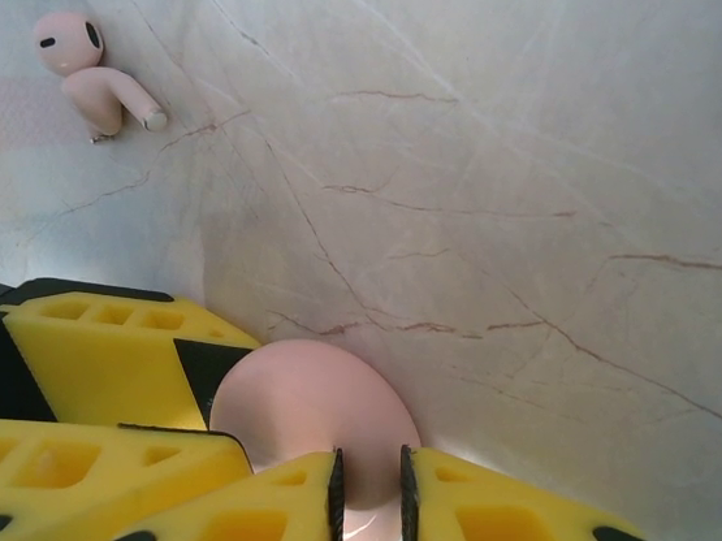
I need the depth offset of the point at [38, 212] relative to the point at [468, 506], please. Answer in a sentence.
The point at [38, 212] is more remote from the camera than the point at [468, 506] by 135 millimetres.
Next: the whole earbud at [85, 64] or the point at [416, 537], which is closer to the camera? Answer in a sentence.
When the whole earbud at [85, 64] and the point at [416, 537] are compared by distance to the camera, the closer is the point at [416, 537].
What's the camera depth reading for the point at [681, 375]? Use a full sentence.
The camera's distance to the point at [681, 375] comes out to 68 millimetres.
